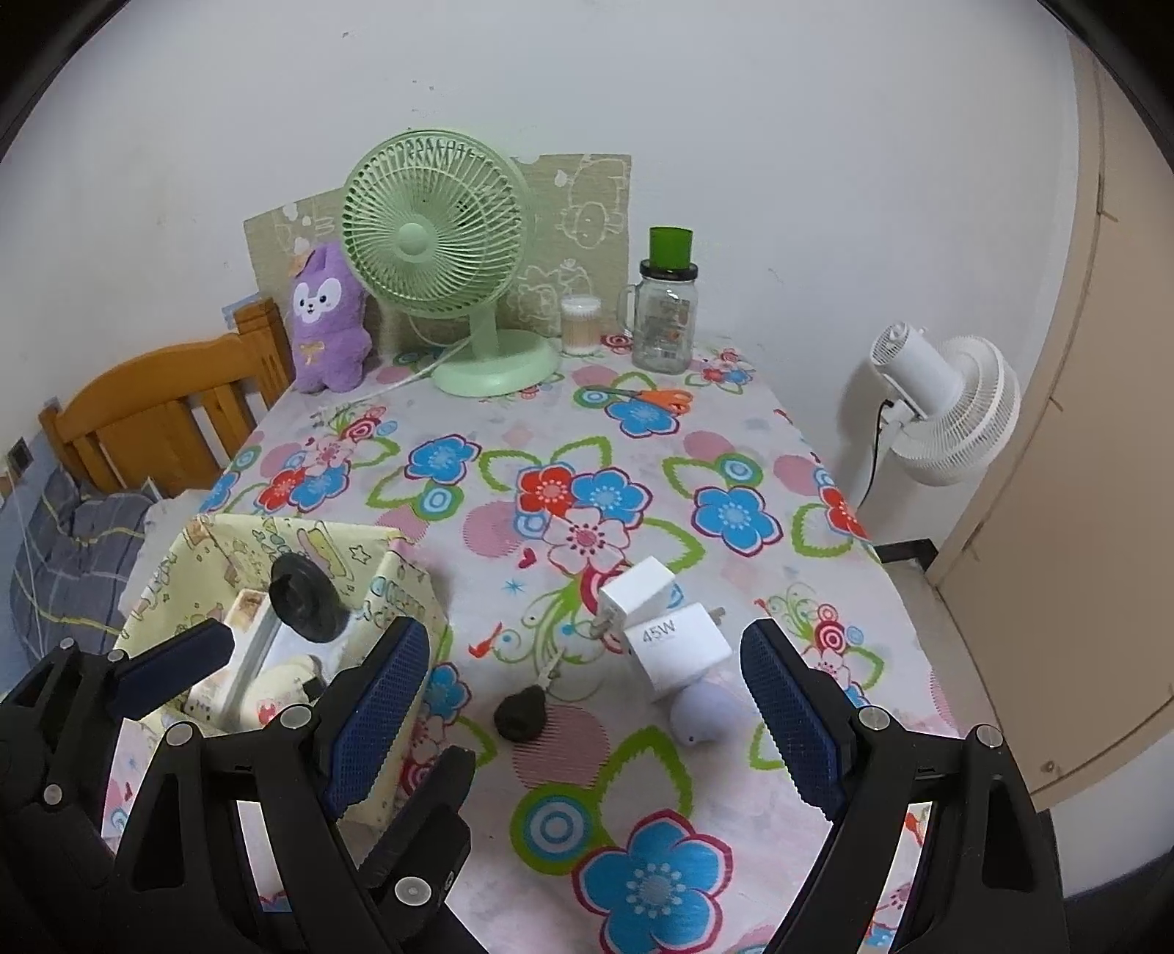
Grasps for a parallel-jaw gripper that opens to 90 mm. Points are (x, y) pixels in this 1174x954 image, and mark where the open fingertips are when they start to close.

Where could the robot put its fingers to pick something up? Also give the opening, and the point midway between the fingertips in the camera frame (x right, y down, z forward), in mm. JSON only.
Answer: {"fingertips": [[611, 674], [732, 639]], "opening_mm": 85, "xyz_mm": [59, 101, 278]}

